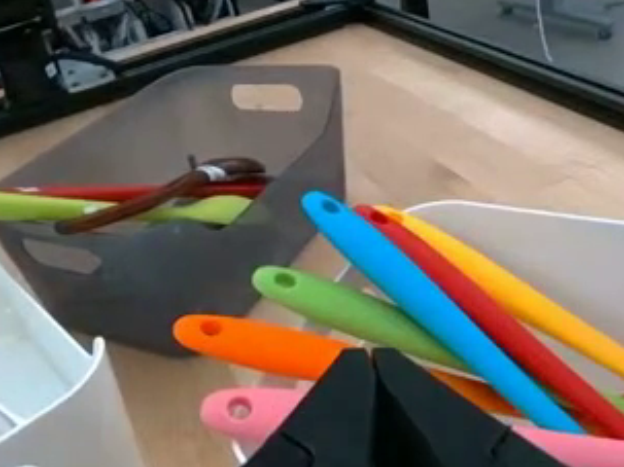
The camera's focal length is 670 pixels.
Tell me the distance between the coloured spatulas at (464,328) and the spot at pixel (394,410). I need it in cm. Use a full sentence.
The Euclidean distance from the coloured spatulas at (464,328) to the spot at pixel (394,410) measures 12.7 cm.

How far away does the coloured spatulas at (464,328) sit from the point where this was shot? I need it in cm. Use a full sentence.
From the viewpoint of this photo, the coloured spatulas at (464,328) is 20.5 cm away.

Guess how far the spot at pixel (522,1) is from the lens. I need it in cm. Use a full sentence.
The depth of the spot at pixel (522,1) is 361.4 cm.

